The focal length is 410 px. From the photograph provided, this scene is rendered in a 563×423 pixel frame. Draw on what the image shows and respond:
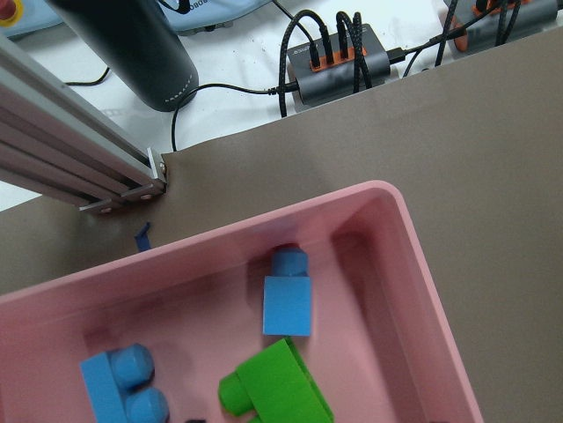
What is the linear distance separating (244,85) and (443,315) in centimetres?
34.5

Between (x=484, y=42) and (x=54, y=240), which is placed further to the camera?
(x=484, y=42)

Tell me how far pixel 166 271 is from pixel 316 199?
0.113 m

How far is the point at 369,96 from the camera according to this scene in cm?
32.7

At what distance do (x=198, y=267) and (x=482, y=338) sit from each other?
0.204 metres

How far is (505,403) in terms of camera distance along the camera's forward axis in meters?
0.276

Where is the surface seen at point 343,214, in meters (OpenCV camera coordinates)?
(0.037, 0.003, 0.250)

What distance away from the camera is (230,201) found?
1.059 feet

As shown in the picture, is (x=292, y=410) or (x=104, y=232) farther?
(x=104, y=232)

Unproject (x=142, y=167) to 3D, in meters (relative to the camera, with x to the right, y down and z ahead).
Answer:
(-0.099, -0.030, 0.287)

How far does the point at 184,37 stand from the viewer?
1.558 feet

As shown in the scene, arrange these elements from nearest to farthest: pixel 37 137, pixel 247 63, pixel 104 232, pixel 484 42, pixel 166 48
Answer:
pixel 37 137, pixel 104 232, pixel 166 48, pixel 484 42, pixel 247 63

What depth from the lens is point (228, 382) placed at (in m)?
0.269

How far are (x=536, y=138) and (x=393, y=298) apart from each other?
164mm

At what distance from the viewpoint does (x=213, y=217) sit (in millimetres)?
322

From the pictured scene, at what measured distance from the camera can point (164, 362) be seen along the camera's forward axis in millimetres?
304

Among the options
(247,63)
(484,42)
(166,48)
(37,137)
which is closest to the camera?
(37,137)

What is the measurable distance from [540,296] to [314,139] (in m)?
0.200

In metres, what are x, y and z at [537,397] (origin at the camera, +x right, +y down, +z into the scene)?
(0.172, 0.127, 0.274)

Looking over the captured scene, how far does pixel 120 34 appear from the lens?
329mm

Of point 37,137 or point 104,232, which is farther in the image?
point 104,232

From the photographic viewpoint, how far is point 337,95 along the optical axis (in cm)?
42.7

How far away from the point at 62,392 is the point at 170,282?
120 mm
